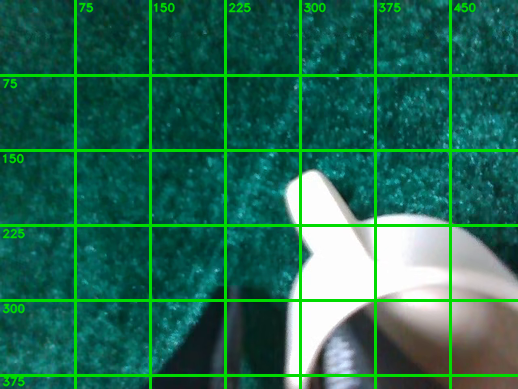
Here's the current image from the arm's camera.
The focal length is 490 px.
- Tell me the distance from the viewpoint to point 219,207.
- 0.127m
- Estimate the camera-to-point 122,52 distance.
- 0.118m
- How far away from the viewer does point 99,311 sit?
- 0.133m
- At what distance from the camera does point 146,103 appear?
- 0.120m
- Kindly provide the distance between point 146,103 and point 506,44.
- 0.087m
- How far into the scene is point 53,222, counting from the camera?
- 0.127m
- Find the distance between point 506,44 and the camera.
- 0.119m
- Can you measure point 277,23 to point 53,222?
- 0.075m
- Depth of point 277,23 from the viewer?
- 0.117m
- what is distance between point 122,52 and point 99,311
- 0.067m
